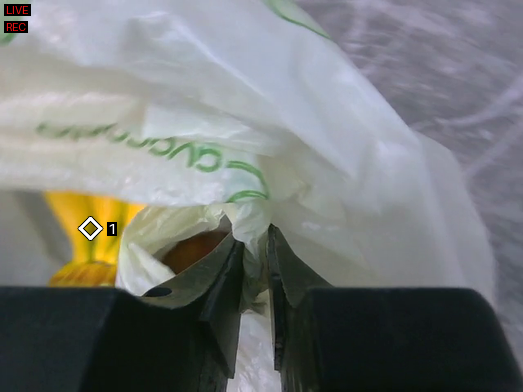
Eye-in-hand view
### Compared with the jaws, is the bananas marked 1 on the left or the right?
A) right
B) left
B

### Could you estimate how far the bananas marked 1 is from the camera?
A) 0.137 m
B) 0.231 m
B

